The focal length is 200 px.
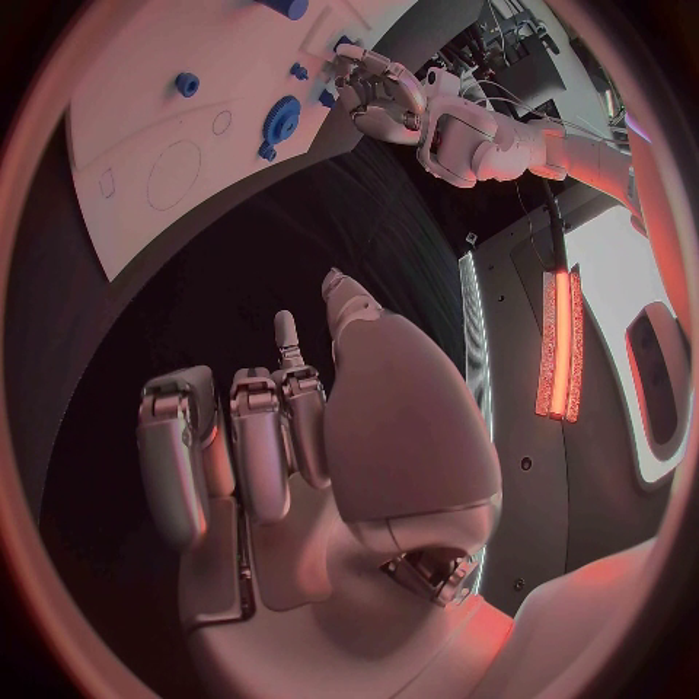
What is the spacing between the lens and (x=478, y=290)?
2.079 metres

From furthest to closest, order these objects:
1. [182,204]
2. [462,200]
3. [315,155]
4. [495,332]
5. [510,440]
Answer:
[462,200] > [495,332] > [510,440] > [315,155] > [182,204]

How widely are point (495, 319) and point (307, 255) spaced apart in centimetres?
195.7

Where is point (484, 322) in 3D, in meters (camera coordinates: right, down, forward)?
(1.491, -0.230, 1.779)

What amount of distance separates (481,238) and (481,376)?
2056 millimetres

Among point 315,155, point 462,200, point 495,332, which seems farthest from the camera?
point 462,200

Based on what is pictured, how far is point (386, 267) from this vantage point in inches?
41.52

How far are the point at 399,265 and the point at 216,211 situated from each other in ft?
3.656

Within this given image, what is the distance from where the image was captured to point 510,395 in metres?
1.206

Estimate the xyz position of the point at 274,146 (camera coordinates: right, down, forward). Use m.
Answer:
(-0.108, -0.254, 0.234)

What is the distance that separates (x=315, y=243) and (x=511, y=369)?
168.6 centimetres

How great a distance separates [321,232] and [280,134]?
56.7 centimetres

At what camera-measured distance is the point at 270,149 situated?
0.208m

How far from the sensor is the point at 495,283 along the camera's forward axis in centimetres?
188.4

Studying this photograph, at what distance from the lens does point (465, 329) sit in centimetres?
189.5

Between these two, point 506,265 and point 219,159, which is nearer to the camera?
point 219,159

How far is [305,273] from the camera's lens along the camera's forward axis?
2.093ft

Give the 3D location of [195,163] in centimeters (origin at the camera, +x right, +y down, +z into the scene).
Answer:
(-15.2, -15.3, 13.3)

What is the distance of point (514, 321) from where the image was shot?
1.466m

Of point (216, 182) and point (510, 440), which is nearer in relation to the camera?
point (216, 182)

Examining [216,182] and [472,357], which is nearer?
[216,182]

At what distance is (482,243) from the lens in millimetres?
2440

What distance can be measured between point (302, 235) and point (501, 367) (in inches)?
68.43
